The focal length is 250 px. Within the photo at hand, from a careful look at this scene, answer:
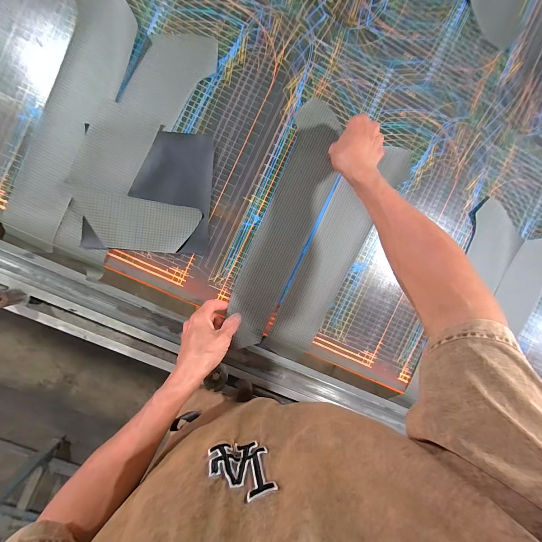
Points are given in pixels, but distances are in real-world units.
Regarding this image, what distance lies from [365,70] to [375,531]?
60.3 cm

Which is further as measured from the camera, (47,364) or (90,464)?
(47,364)

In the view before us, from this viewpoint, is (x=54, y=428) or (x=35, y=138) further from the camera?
(x=54, y=428)

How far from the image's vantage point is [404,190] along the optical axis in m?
0.464

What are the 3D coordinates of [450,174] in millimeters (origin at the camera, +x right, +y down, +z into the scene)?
(338, -182, 469)

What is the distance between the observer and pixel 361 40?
1.428 feet

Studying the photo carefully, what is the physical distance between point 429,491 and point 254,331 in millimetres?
302

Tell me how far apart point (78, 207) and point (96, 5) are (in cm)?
30.5

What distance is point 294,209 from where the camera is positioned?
44.6 cm

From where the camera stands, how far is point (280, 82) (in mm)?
424

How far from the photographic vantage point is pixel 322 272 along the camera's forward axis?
460 mm

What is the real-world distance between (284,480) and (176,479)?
4.24 inches

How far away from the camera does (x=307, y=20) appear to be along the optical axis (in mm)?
421

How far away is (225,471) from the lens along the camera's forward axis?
0.239 m

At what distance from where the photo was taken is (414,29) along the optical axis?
1.459ft

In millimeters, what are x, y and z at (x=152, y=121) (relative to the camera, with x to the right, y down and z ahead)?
(-192, -243, 404)

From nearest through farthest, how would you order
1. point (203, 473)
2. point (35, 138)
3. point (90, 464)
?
point (203, 473)
point (90, 464)
point (35, 138)

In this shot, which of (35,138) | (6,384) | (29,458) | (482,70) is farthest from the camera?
(6,384)

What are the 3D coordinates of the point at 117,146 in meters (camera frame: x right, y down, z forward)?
(-0.246, -0.199, 0.400)

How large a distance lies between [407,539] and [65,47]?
686 mm

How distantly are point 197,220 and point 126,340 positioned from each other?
23.9 cm

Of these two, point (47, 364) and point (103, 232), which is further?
point (47, 364)

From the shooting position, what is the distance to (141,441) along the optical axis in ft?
0.945
